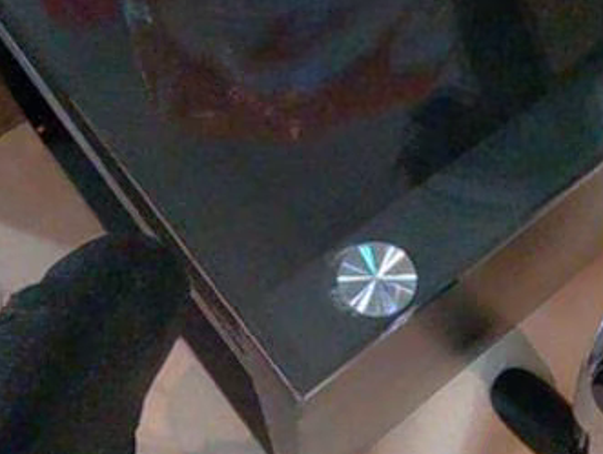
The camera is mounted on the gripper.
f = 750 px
Q: distance camera pixel x=203, y=44
Measure in centimeters. Reply in plain English.
A: Estimated at 32 centimeters.
Q: Give me the direct distance from pixel x=17, y=225 to pixel x=203, y=44. Measure in centimeters. Reply in plain English.
A: Around 59 centimeters, point to point.
Q: Can you tell me which is farther away, pixel x=17, y=225 or pixel x=148, y=148? Reply in plain English.
A: Looks like pixel x=17, y=225.
Q: Looking at this photo, is pixel x=194, y=11 farther from the camera than pixel x=44, y=290? Return a boolean.
A: True
Q: What's the length of the vector from pixel x=194, y=11 to pixel x=327, y=263 (centimeters)? Reply in plain English.
A: Somewhere around 13 centimeters.
